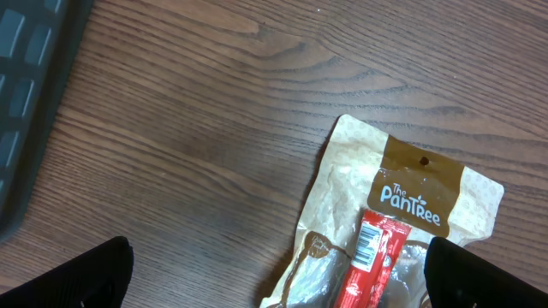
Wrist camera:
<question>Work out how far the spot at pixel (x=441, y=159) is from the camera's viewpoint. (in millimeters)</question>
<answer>Approximately 230mm</answer>
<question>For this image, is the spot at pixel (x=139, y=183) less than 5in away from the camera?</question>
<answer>No</answer>
